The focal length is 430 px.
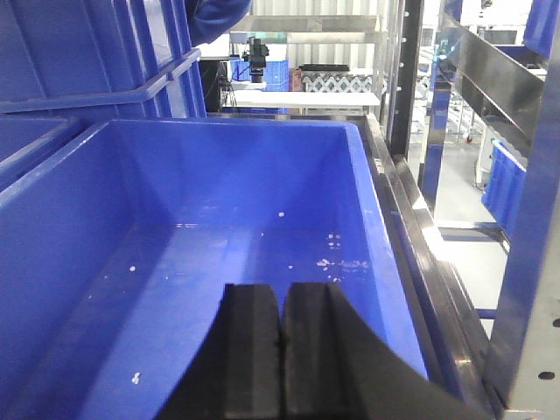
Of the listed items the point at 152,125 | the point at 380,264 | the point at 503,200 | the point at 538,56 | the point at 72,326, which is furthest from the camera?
the point at 503,200

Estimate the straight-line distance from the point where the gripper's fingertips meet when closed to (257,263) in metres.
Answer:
0.460

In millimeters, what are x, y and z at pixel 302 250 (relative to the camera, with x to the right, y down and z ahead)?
(30, 78, 601)

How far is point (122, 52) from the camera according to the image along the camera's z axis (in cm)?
58.7

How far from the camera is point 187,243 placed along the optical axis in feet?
2.016

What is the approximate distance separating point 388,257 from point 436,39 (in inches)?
27.08

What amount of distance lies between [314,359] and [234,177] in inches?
21.28

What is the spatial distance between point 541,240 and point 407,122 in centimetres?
63.7

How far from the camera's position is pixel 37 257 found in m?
0.431

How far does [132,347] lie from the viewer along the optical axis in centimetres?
45.4

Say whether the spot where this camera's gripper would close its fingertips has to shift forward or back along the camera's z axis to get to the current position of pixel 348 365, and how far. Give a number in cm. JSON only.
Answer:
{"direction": "back", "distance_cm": 3.8}

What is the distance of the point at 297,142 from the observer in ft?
1.941

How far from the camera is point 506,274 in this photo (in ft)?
1.172

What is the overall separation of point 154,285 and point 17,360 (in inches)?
6.55

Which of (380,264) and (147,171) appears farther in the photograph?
(147,171)

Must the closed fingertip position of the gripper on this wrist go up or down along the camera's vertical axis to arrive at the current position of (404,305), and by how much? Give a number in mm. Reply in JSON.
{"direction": "down", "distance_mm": 41}

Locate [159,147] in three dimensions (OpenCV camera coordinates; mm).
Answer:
(-168, -65, 606)

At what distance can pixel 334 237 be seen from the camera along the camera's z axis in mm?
626

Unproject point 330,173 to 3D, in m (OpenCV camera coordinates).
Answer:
(0.069, -0.029, 0.606)

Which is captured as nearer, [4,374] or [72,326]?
[4,374]

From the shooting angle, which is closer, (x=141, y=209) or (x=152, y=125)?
(x=152, y=125)

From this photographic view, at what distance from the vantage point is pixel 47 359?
17.32 inches

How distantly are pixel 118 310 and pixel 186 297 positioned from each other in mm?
77

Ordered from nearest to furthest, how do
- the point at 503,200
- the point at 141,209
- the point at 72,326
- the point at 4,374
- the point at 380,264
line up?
1. the point at 380,264
2. the point at 4,374
3. the point at 72,326
4. the point at 141,209
5. the point at 503,200

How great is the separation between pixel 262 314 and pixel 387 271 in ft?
0.736

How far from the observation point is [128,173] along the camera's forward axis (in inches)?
24.51

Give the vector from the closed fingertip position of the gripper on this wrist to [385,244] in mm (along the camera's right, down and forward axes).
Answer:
(81, 9, 216)
